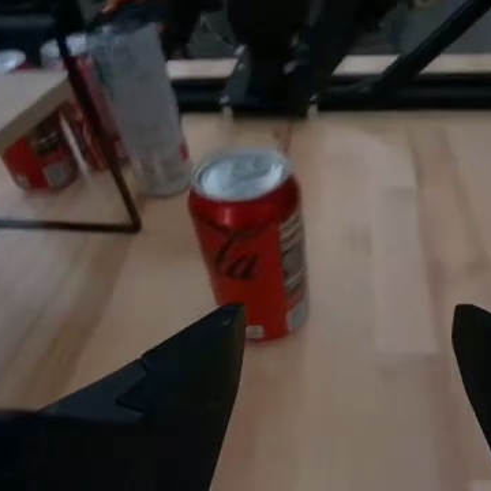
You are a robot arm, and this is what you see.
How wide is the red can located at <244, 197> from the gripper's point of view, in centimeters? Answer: About 5.8 centimeters across.
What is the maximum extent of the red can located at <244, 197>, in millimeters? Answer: It's about 123 millimeters long.
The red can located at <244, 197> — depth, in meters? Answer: About 0.227 meters from the camera.
